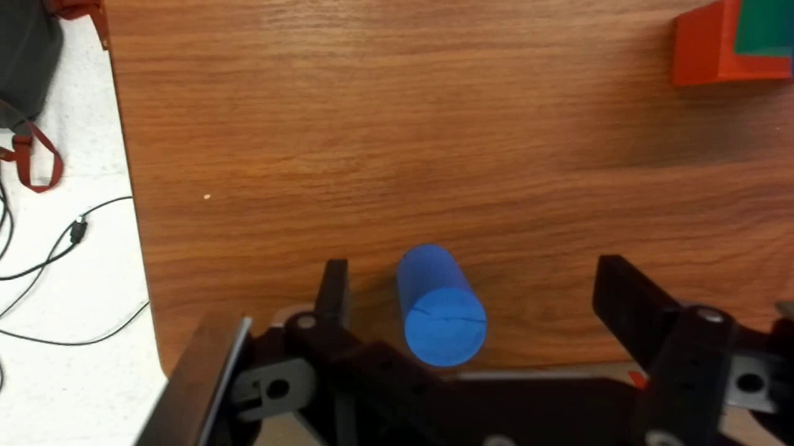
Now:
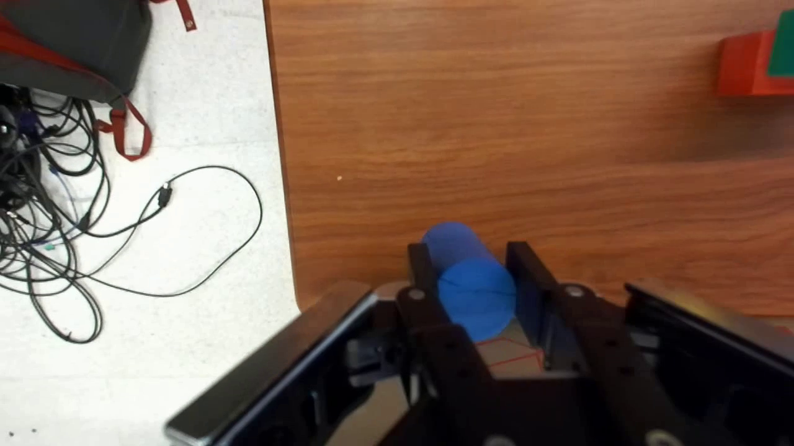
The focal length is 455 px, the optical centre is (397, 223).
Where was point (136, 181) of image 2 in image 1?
[44, 215]
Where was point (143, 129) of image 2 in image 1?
[53, 156]
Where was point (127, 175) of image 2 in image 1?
[33, 208]
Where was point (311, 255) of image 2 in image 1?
[174, 301]
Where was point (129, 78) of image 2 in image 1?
[36, 101]
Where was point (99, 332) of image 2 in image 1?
[2, 390]
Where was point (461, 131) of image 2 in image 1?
[364, 132]
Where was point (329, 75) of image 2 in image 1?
[185, 61]
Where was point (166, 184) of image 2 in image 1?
[80, 218]
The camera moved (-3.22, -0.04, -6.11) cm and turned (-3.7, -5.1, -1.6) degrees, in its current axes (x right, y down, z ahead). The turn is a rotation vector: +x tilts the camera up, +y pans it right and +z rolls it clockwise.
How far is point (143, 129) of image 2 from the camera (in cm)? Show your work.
Match in image 1: (53, 156)
Lens distortion: small
Corrected for the turn = (53, 156) rotated by (3.7, 5.1, 1.6) degrees = (111, 122)
Parallax in x = 111 - 143 = -32 px
Pixels from centre = 111 - 397 = -286 px
Depth = (focal length · move right - pixels from centre · move ahead) / parallax = (455 · (-3.22) - (-286) · (-6.11)) / (-32) = (-1465.1 - 1747.46) / (-32) = -3212.56 / (-32) = 100.4 cm
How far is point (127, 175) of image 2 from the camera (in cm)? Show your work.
Match in image 1: (33, 208)
Lens distortion: small
Corrected for the turn = (33, 208) rotated by (3.7, 5.1, 1.6) degrees = (95, 171)
Parallax in x = 95 - 127 = -32 px
Pixels from centre = 95 - 397 = -302 px
Depth = (focal length · move right - pixels from centre · move ahead) / parallax = (455 · (-3.22) - (-302) · (-6.11)) / (-32) = (-1465.1 - 1845.22) / (-32) = -3310.32 / (-32) = 103.4 cm
